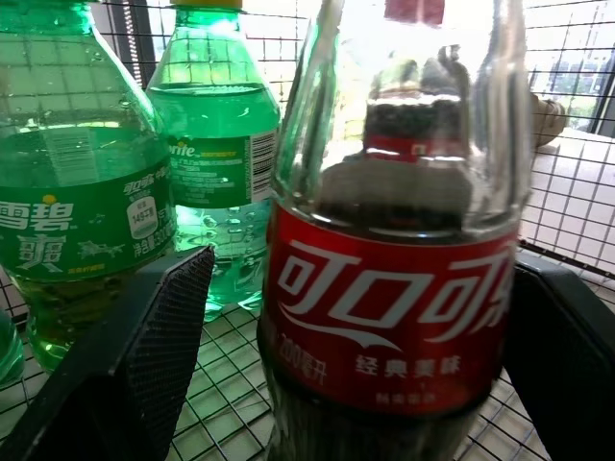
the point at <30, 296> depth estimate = 12.3 centimetres.
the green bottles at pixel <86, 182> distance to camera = 10.9 centimetres.
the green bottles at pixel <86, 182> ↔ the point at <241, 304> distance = 10.4 centimetres.
